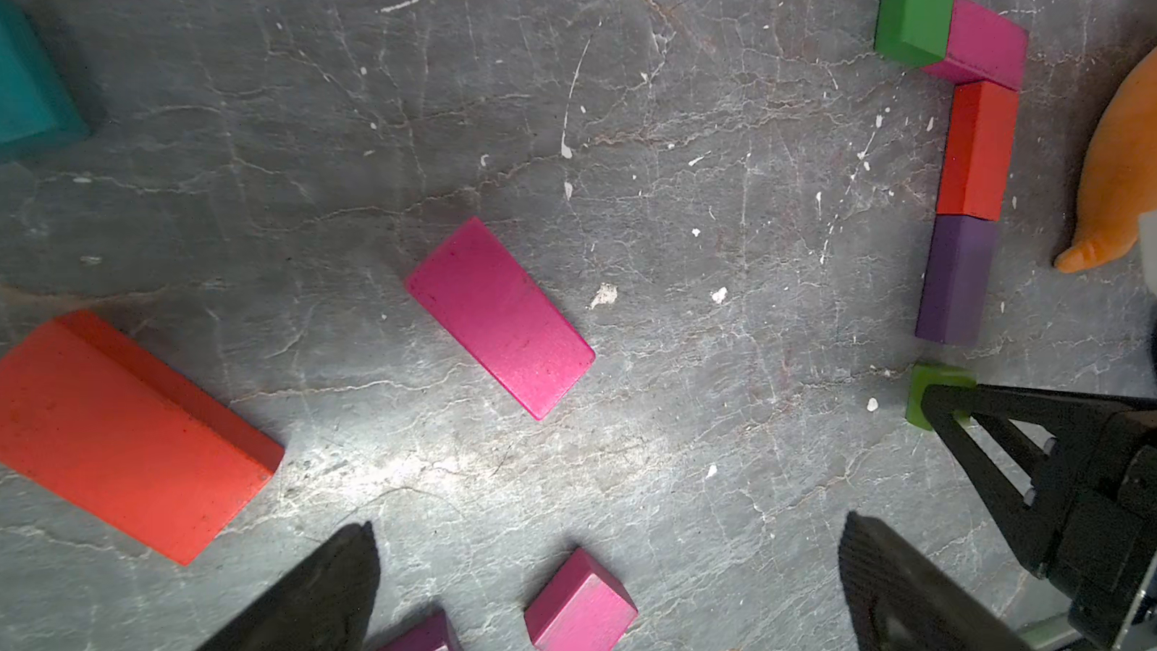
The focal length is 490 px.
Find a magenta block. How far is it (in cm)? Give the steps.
Location: (474, 288)
Opposite edges: (437, 249), (572, 385)
Apparent span = √((572 − 437)² + (385 − 249)²) = 192 px
Actual span ≈ 6.0 cm
Depth = focal length × actual span ÷ apparent span = 490 × 6.0 ÷ 192 = 15.3 cm
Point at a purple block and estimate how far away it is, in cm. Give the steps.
Location: (961, 237)
Opposite edges: (925, 274), (987, 285)
Apparent span = √((987 − 925)² + (285 − 274)²) = 63 px
Actual span ≈ 3.0 cm
Depth = focal length × actual span ÷ apparent span = 490 × 3.0 ÷ 63 = 23.3 cm
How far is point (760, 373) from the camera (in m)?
0.21
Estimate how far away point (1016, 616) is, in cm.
32.3
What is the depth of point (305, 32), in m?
0.14
